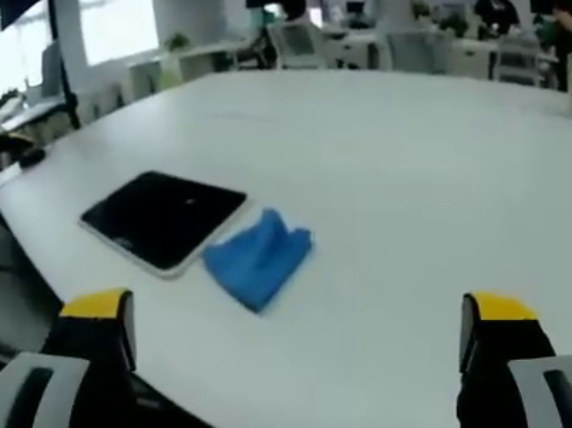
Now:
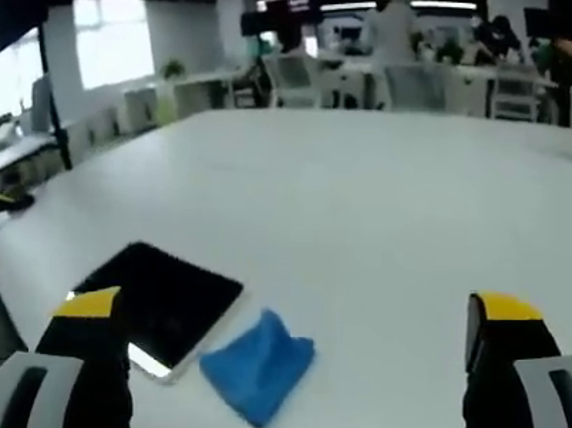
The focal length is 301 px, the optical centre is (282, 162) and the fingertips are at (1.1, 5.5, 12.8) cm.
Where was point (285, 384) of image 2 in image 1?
[281, 272]
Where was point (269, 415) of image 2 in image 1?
[264, 301]
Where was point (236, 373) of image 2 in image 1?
[235, 263]
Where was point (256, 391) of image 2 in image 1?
[253, 278]
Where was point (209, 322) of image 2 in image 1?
[212, 226]
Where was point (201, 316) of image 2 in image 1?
[205, 223]
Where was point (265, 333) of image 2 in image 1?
[265, 228]
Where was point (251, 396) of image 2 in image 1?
[248, 282]
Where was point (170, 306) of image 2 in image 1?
[176, 218]
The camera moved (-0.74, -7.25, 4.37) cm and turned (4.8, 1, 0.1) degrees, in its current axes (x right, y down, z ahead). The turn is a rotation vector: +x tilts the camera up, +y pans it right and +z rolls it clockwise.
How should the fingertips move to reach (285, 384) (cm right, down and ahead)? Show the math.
In image 1: (281, 272)
Lens distortion: too large to triangulate
Depth by eye ≈ 21.1 cm
Right of the camera ≈ 0.2 cm
Down from the camera ≈ 19.5 cm
From the fingertips = (right, down, depth) - fingertips = (0.2, 19.5, 21.1) - (1.1, 5.5, 12.8) = (-0.9, 14.0, 8.3) cm
If I closed now, would that point be between the fingertips? no
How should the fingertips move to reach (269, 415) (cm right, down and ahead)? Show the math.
In image 1: (264, 301)
Lens distortion: too large to triangulate
Depth by eye ≈ 18.2 cm
Right of the camera ≈ -1.1 cm
Down from the camera ≈ 20.9 cm
From the fingertips = (right, down, depth) - fingertips = (-1.1, 20.9, 18.2) - (1.1, 5.5, 12.8) = (-2.2, 15.4, 5.4) cm
If I closed now, would that point be between the fingertips? no
